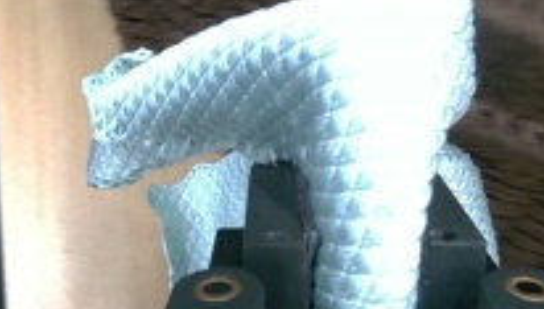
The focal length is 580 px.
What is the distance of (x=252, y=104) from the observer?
82mm

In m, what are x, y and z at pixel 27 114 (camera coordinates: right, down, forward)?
(-0.100, -0.016, 0.239)

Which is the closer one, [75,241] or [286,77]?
[286,77]

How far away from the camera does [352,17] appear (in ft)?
0.235

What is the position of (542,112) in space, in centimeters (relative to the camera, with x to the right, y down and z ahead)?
(6.0, -0.9, 12.6)

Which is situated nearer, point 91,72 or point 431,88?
point 431,88

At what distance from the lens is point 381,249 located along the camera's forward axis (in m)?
0.072

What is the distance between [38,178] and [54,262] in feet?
0.117

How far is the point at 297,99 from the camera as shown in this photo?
77 millimetres

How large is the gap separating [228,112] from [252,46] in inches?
0.47

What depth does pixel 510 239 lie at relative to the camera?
0.623 feet

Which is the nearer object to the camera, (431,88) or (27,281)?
(431,88)

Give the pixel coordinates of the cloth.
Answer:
[363, 112]

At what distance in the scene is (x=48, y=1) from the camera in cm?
26.3

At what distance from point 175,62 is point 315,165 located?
0.028m

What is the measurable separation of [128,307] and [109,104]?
12.6cm

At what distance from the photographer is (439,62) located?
0.241 ft

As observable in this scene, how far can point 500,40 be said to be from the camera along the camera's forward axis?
11.4 centimetres
